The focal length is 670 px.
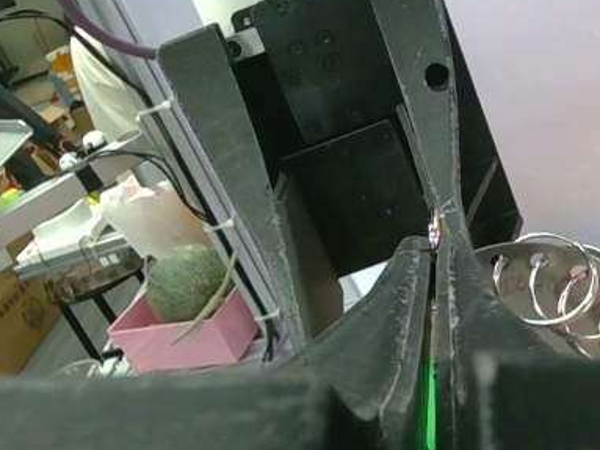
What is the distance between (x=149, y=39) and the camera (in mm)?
745

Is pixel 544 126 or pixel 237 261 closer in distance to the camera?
pixel 544 126

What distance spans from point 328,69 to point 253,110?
0.028 meters

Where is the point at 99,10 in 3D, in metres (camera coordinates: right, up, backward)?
(-0.200, 0.220, -0.720)

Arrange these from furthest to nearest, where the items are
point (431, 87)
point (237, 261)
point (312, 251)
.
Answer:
point (237, 261), point (312, 251), point (431, 87)

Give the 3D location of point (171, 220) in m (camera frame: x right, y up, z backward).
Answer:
(-0.177, 0.009, -1.019)

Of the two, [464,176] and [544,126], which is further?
[544,126]

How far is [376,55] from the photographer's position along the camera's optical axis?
216 millimetres

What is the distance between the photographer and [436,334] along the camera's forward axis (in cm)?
9.2

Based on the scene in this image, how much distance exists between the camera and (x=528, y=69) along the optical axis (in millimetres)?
700

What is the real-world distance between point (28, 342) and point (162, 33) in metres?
2.632

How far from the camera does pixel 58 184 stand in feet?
2.440

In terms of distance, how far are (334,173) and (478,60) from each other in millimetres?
536

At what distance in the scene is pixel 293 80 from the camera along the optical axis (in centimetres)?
22.2

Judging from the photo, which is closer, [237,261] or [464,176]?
[464,176]

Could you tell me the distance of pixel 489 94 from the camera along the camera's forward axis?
2.374 ft

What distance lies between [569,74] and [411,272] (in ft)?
2.170

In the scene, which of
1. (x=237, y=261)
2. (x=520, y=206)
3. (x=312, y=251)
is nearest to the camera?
(x=312, y=251)

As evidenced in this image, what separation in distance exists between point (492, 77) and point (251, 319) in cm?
43.1

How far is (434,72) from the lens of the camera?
0.636ft

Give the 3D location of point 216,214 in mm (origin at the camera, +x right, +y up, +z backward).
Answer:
(-93, 14, -825)

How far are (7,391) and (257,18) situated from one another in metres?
0.195

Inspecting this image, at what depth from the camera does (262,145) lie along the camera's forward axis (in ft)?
0.681
